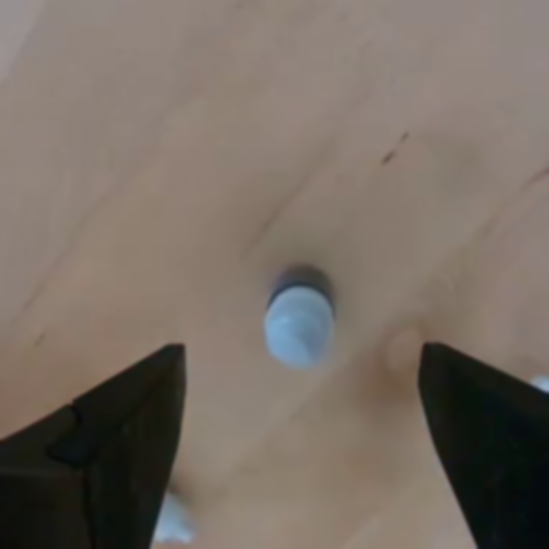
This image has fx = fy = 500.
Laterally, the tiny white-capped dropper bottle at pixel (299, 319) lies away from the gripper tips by 0.004 m to the right.
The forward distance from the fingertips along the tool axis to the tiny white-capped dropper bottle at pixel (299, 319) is 0.016 m.
